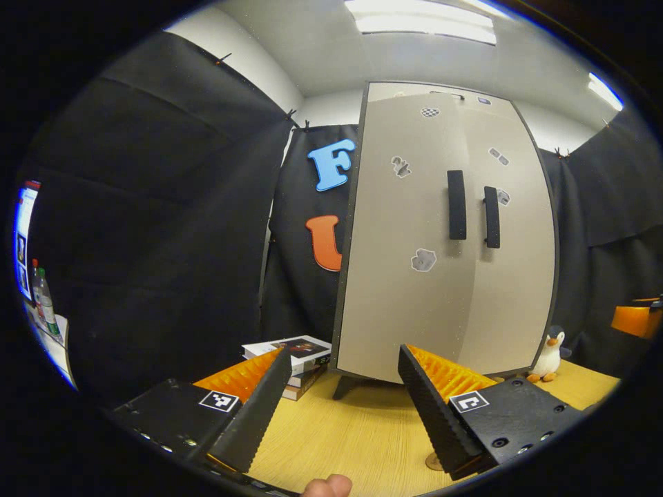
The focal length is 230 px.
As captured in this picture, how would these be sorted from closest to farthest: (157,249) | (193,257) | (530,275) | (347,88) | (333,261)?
(530,275) → (157,249) → (193,257) → (333,261) → (347,88)

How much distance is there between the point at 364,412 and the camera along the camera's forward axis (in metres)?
0.363

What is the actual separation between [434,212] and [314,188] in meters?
0.793

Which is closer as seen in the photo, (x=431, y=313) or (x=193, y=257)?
(x=431, y=313)

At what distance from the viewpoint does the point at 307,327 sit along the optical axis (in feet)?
3.223

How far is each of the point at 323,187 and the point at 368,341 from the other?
2.855 feet

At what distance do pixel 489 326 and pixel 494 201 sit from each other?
266 millimetres

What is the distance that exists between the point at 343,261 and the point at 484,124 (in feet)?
1.793

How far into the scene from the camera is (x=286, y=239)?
1.031 m

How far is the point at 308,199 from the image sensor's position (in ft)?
3.456

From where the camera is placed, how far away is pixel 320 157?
1.093 meters

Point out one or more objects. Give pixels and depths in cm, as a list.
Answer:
- beige cabinet (452, 235): 33.5 cm

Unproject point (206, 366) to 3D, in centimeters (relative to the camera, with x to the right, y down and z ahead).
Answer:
(-53.9, 55.6, 69.7)

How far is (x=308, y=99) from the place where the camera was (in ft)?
6.963

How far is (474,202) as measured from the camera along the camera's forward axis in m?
0.350

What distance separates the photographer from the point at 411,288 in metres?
0.364

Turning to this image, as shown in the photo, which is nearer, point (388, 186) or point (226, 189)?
point (388, 186)

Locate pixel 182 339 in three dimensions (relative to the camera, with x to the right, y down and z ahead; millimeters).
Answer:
(-570, 381, 627)
